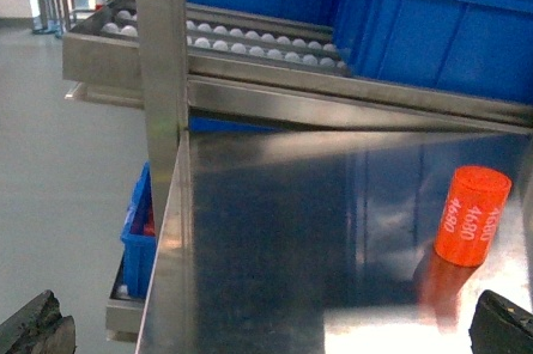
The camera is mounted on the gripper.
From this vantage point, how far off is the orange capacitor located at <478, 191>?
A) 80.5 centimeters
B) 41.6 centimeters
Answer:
B) 41.6 centimeters
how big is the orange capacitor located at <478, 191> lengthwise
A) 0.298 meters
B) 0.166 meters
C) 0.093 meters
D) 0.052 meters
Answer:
C) 0.093 meters
